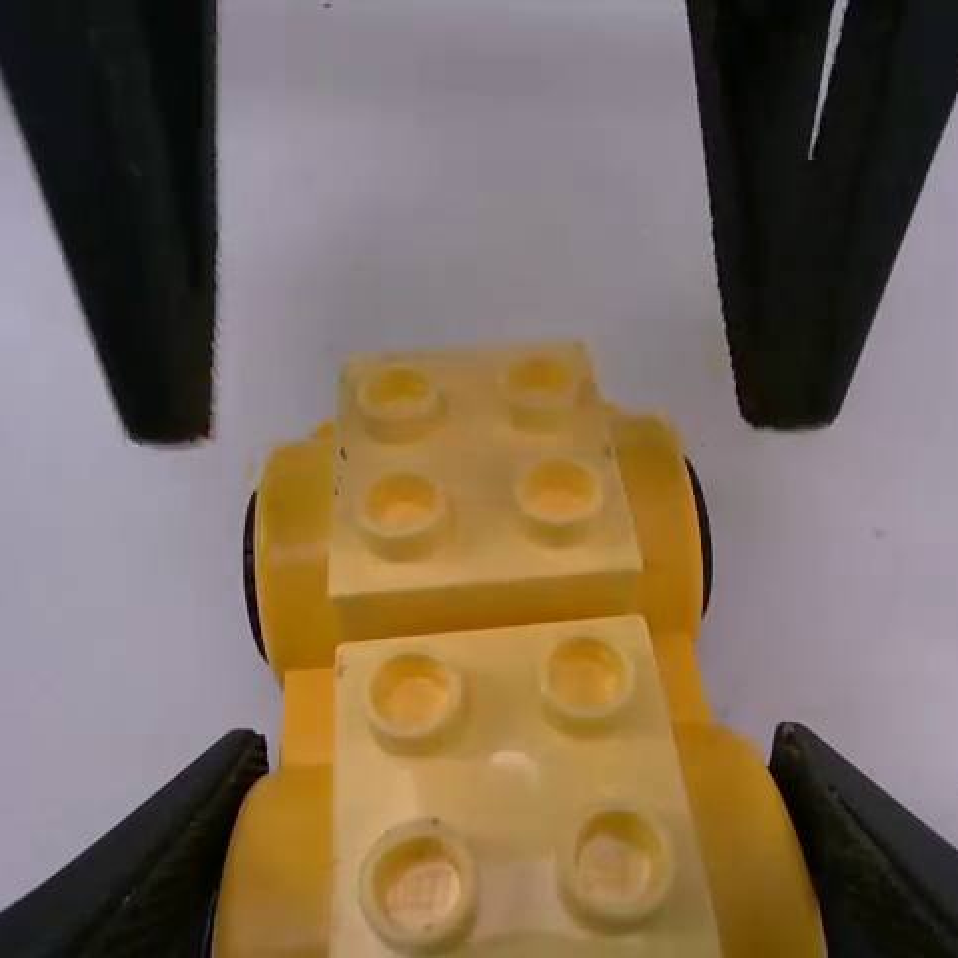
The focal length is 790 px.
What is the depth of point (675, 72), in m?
0.233
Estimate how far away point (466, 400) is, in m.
0.091
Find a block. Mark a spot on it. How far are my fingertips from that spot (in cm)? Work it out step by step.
Where the fingertips would meet: pixel (517, 775), depth ~ 9.5 cm
Block: pixel (511, 809), depth ~ 6.8 cm
Forward = object depth - fingertip depth = 6.8 - 9.5 = -2.7 cm
Right of the fingertips ~ -0.1 cm
Down from the fingertips ~ -0.7 cm
Total distance = sqrt(forward**2 + right**2 + down**2) = sqrt((-2.7)**2 + (-0.1)**2 + (-0.7)**2) = 2.8 cm
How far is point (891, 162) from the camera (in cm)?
6.7
